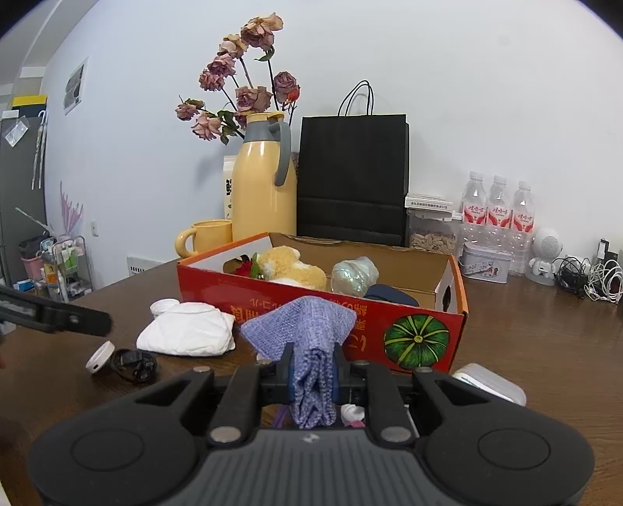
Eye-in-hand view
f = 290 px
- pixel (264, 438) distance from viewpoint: 5.4 centimeters
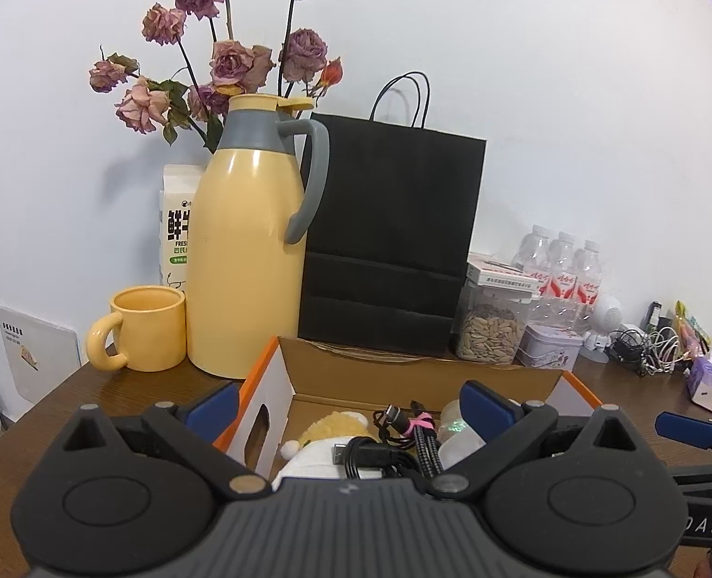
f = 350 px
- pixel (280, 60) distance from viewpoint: 34.7 centimeters
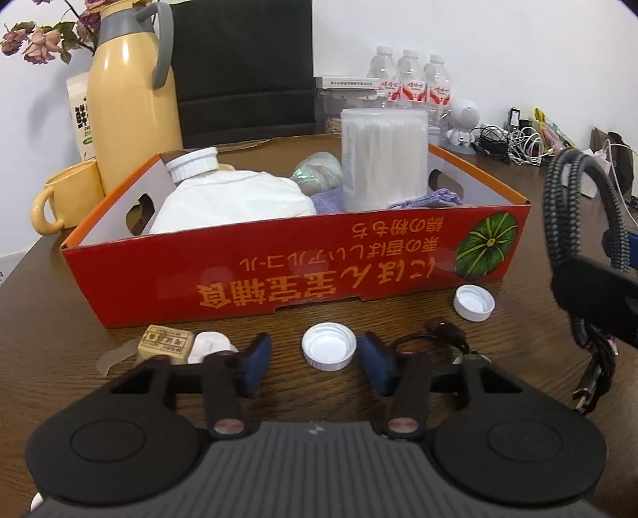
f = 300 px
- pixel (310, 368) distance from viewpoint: 15.9 centimeters
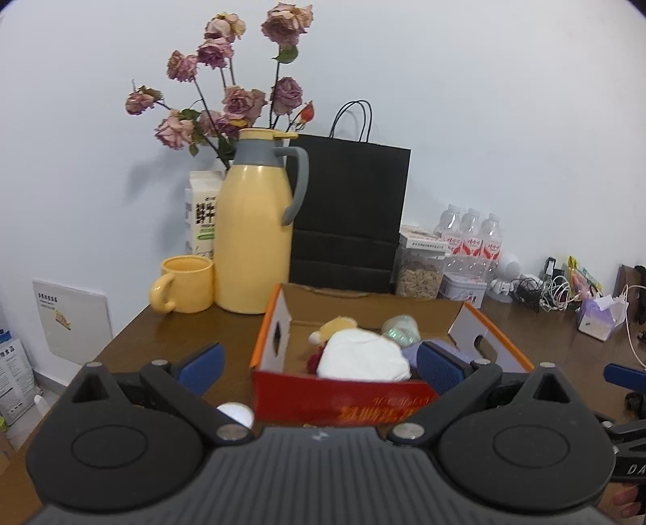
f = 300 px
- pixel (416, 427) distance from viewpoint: 6.1 centimeters
